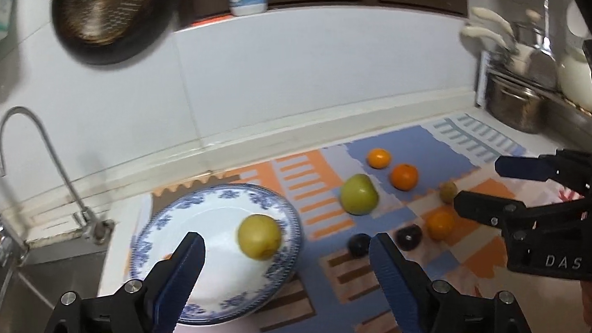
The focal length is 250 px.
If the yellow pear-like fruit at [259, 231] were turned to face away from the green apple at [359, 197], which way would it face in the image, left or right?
left

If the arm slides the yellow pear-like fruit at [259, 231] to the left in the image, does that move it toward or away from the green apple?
away from

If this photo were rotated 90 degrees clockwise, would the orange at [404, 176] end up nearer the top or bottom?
bottom

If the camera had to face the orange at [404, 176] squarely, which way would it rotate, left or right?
right

